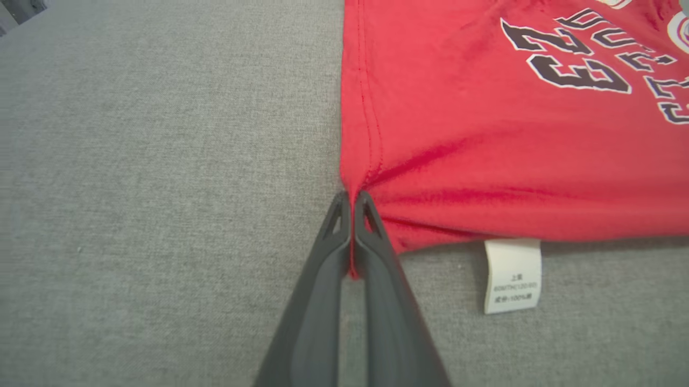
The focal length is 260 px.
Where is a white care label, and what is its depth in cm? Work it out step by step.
Pixel: (511, 273)
Opposite edges: (512, 239), (512, 310)
Span in the image = 310 - 239 = 71 px
Physical span ≈ 3.1 cm
Depth = focal length * physical span / span in the image = 260 * 3.1 / 71 = 11.4 cm
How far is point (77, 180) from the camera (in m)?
0.124
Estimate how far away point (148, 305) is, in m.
0.103
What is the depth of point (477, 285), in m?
0.115
